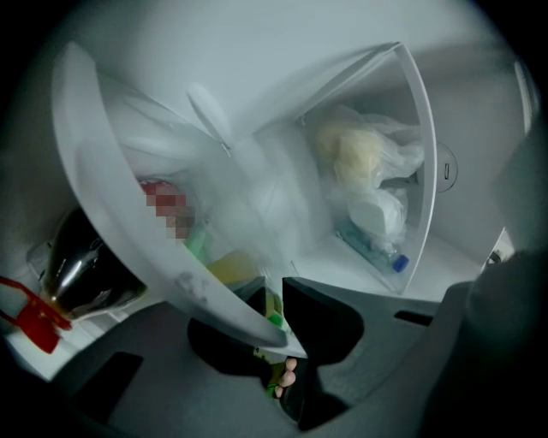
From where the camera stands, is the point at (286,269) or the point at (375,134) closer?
The closer one is the point at (375,134).
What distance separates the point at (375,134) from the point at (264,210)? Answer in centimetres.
approx 30.5 cm
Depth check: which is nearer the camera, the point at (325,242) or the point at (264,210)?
The point at (264,210) is in front.
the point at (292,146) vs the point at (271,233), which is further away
The point at (271,233) is further away.
